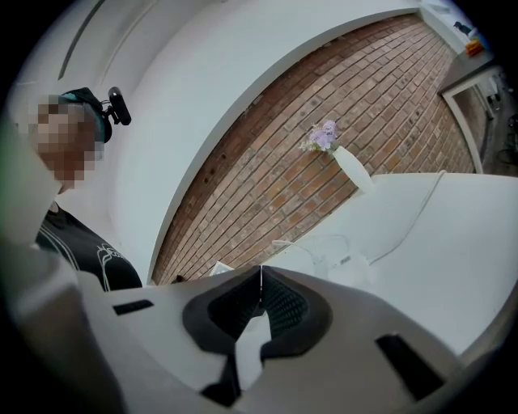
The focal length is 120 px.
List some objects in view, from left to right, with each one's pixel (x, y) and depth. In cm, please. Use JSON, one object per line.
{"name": "purple flower", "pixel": [324, 140], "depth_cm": 38.8}
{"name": "purple flower", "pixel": [329, 127], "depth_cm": 36.9}
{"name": "white vase", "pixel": [357, 173], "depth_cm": 40.0}

